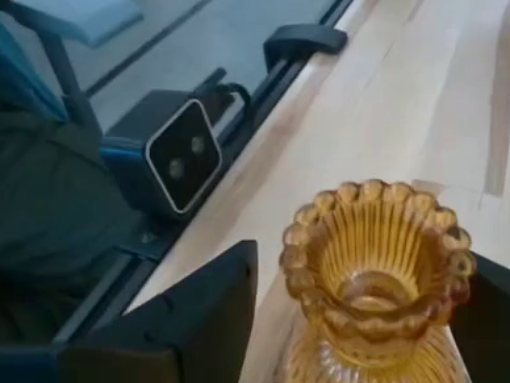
Left/right offset of the cup @ (302,244) with respect to the end effector? Reply in plain English.
Centering the tool tip on the cup @ (302,244) calls for a sideways translation of 0.012 m to the left.
Is the cup @ (302,244) higher or lower than the gripper's aim point in the wrist camera, and by what distance? Reply in plain English.
Viewed through the wrist-mounted camera, the cup @ (302,244) is displaced vertically from the gripper's boresight by 0.012 m up.
